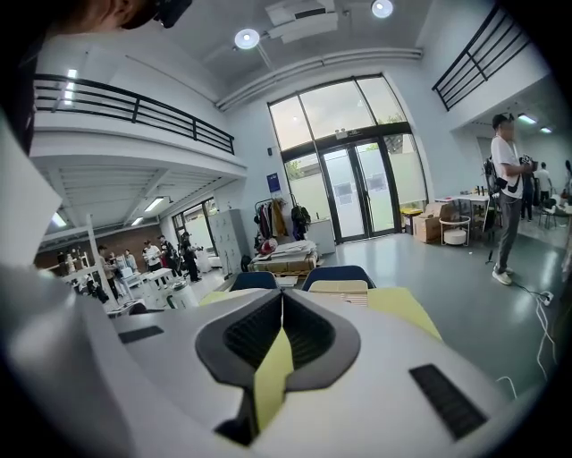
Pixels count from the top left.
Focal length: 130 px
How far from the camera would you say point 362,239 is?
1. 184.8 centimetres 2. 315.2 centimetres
2
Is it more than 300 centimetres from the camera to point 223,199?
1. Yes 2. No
1
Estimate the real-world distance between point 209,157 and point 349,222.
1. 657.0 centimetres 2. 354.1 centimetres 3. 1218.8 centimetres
2
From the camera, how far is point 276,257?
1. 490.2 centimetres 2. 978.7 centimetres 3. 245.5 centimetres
3
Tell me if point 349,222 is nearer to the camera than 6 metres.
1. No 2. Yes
2
